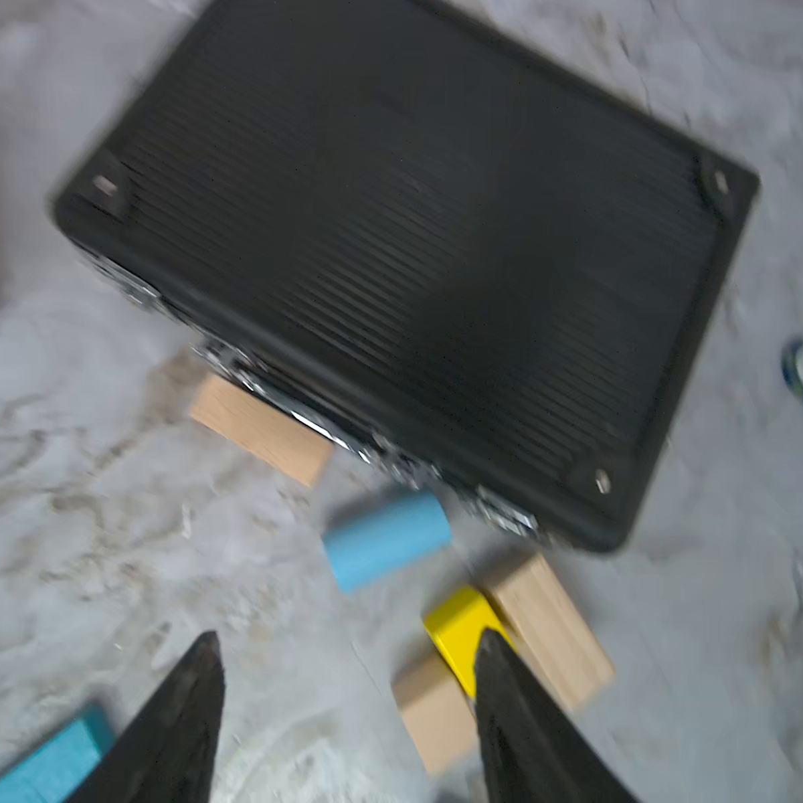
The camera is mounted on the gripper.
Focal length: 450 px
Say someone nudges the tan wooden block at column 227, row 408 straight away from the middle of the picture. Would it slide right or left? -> left
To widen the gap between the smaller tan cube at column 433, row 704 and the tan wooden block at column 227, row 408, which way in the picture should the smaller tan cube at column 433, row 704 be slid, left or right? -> right
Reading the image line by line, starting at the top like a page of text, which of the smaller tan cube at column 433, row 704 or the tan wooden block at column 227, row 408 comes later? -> the smaller tan cube
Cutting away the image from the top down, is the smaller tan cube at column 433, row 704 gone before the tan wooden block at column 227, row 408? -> no
